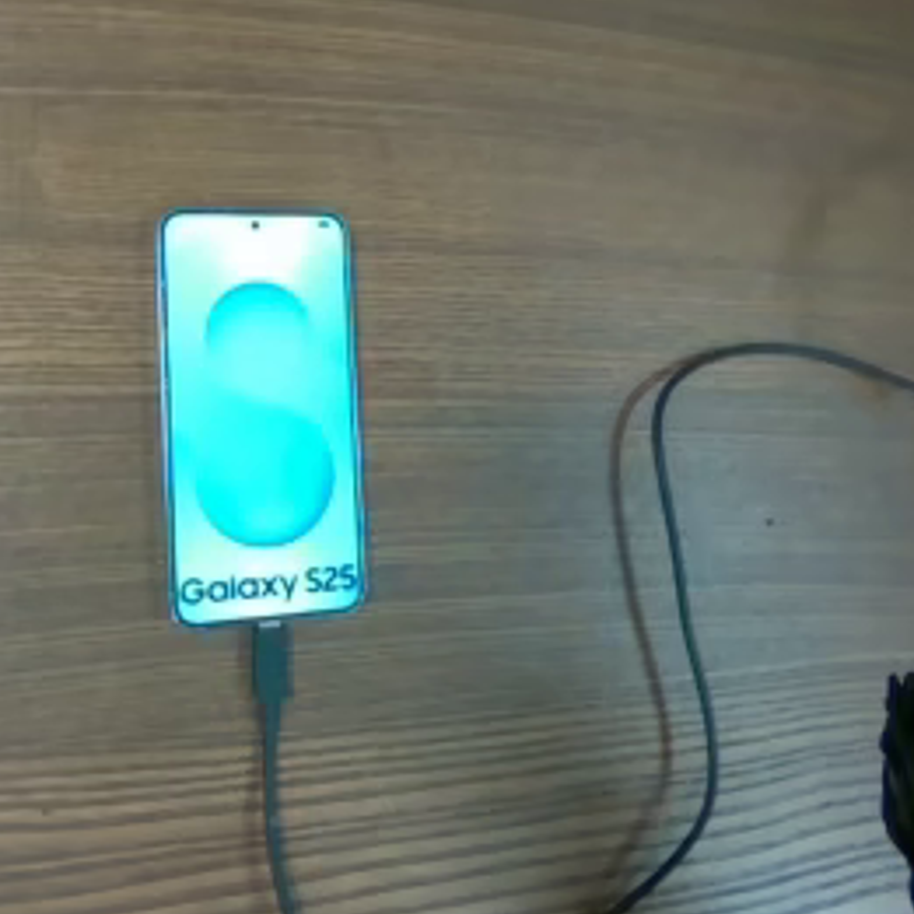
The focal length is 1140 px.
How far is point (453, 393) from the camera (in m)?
0.443
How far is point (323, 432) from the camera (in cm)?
41.5
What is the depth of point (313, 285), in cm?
41.9
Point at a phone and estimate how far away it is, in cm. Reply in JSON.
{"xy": [257, 271], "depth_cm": 41.2}
